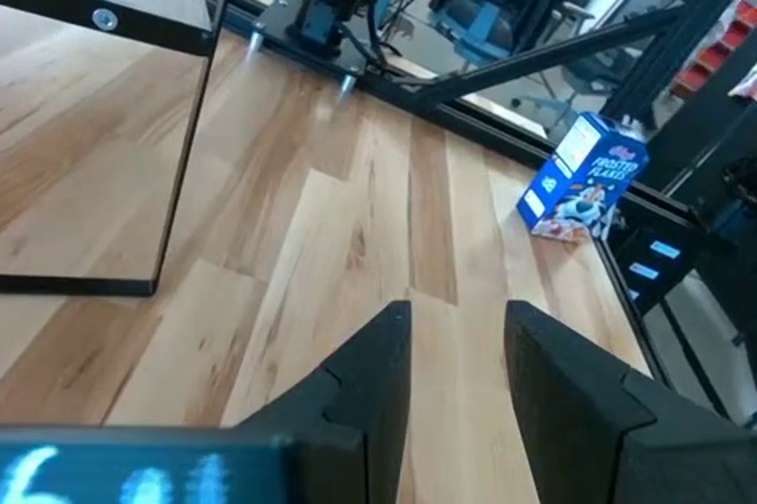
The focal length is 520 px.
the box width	0.082 m
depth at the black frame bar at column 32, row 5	0.164 m
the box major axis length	0.128 m
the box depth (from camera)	0.476 m
